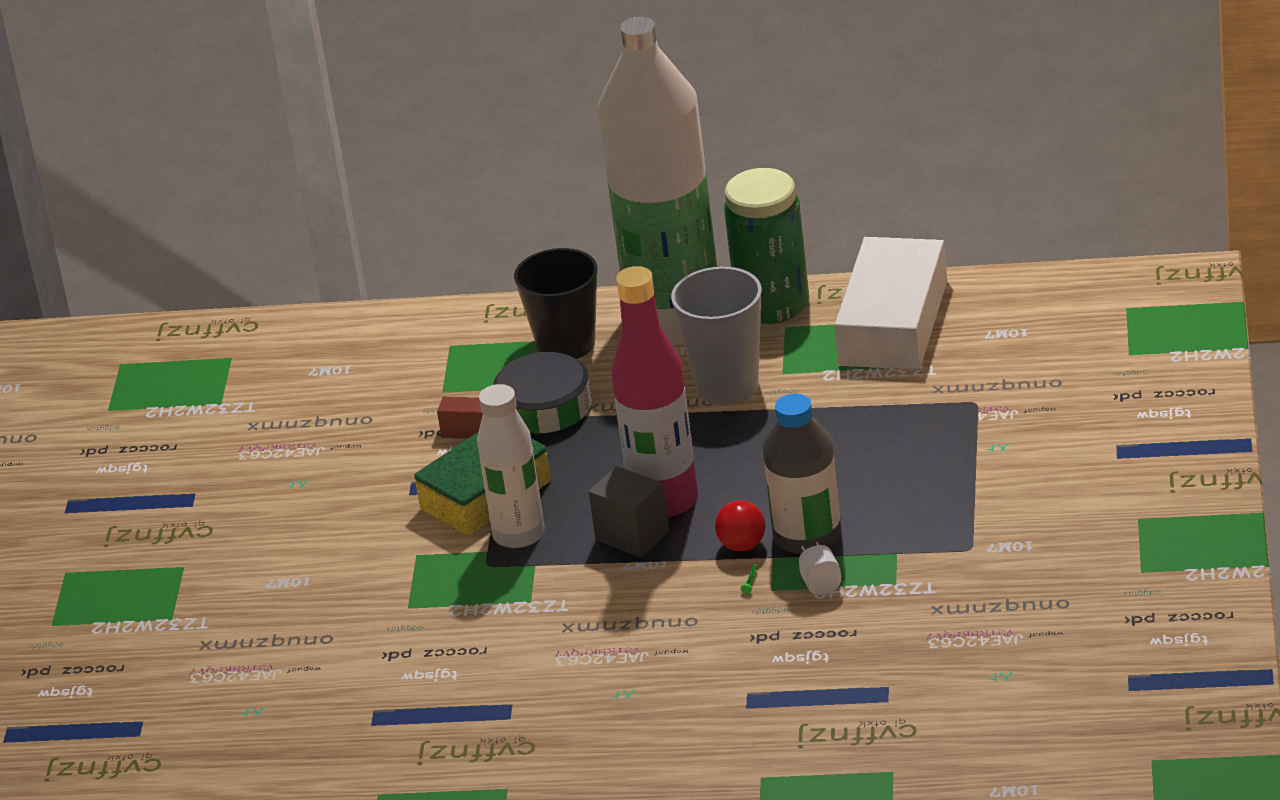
Question: How far are the can @ (x=548, y=390) and the block @ (x=629, y=511) from each other?
Answer: approximately 0.21 m

Question: How far back from the lens is the block @ (x=629, y=511)?
Answer: approximately 3.64 m

Question: nearer the camera? the spot at pixel (x=703, y=395) or the spot at pixel (x=723, y=254)
Answer: the spot at pixel (x=703, y=395)

Question: Which of these two is further from the camera: the spot at pixel (x=605, y=260), the can @ (x=548, y=390)?
Answer: the spot at pixel (x=605, y=260)

